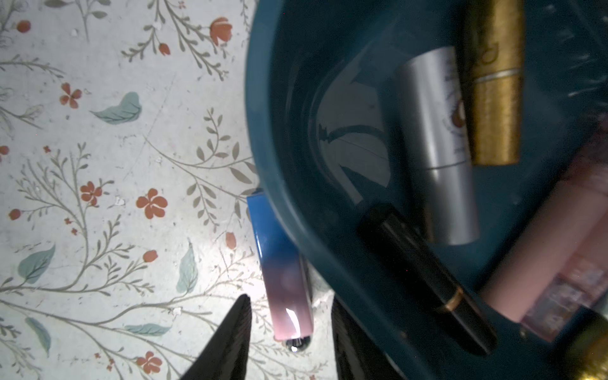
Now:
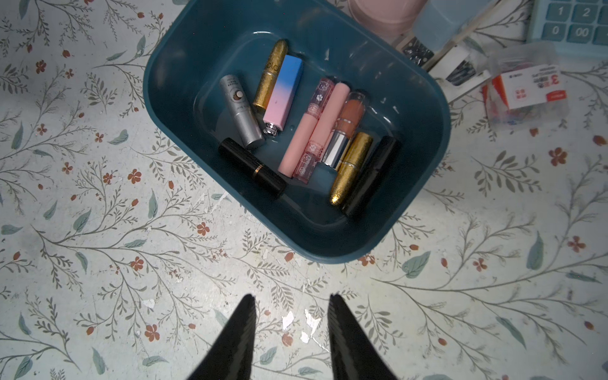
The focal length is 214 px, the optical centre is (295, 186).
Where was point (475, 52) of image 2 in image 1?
out of view
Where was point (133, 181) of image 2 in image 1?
[148, 214]
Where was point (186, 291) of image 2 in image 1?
out of view
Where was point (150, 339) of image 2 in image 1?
out of view
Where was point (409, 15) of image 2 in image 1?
out of view
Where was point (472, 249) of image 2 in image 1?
out of view
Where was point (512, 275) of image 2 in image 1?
out of view
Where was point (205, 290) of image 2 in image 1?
out of view
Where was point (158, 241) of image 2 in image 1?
[193, 336]
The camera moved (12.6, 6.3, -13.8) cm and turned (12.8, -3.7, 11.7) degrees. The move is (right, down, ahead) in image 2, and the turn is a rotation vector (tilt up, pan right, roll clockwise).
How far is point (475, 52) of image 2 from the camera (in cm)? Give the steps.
In image 1: out of view, so can't triangulate
Depth ≈ 22.5 cm
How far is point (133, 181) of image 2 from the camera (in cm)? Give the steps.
In image 1: (148, 214)
Lens distortion: small
With the camera's turn undone = (148, 214) rotated by (-12.8, 3.7, -11.7) degrees = (172, 292)
Parallax in y = 292 - 181 = 111 px
Pixels from centre = 292 - 186 = 106 px
Depth = (focal length * move down - pixels from centre * move ahead) / parallax = (214 * 6.3 - 106 * (-13.8)) / 111 = (1348.2 - (-1462.8)) / 111 = 2811 / 111 = 25.3 cm
